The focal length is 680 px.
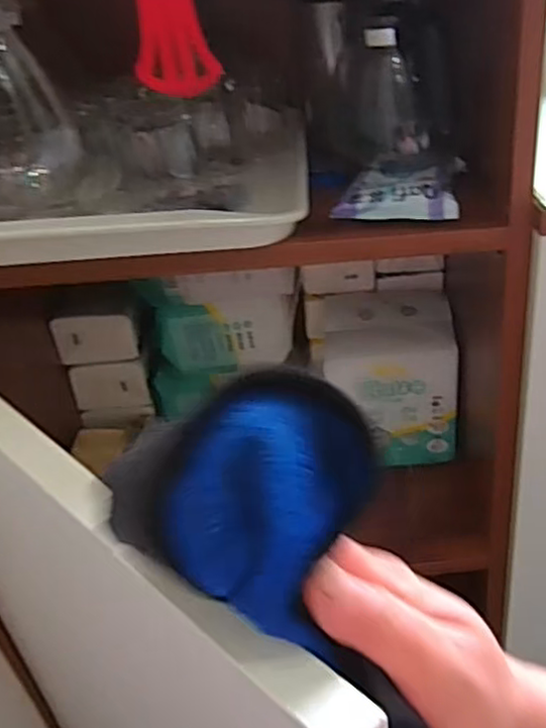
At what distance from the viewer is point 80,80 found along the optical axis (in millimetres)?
531

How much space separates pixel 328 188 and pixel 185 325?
0.763ft

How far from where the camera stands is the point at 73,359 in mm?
880

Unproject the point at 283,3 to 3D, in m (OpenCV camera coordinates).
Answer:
(0.019, -0.369, 0.709)

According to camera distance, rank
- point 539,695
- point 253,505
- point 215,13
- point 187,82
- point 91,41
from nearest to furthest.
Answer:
point 253,505 → point 539,695 → point 187,82 → point 91,41 → point 215,13

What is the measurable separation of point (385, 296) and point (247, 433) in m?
0.63

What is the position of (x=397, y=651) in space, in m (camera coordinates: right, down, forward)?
(0.041, 0.091, 0.209)

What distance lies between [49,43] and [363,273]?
0.42 meters

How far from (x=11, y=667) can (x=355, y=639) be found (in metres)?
0.63

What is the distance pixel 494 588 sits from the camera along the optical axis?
0.70 m

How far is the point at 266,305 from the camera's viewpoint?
817 mm

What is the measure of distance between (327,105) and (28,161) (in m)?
0.35

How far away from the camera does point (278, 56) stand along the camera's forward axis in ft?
2.42

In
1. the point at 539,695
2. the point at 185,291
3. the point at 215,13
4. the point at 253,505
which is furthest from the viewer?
the point at 185,291

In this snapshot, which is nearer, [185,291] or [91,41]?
[91,41]

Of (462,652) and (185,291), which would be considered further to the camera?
(185,291)

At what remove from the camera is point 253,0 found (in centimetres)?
71.2

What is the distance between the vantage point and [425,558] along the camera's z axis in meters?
0.79

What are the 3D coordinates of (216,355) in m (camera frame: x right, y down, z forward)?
(-0.058, -0.011, 0.859)

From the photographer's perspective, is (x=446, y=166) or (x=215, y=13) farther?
(x=215, y=13)

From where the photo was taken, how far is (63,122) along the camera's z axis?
0.53m

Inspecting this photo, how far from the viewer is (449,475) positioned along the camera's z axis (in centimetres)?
80.0

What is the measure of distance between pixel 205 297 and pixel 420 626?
631 millimetres
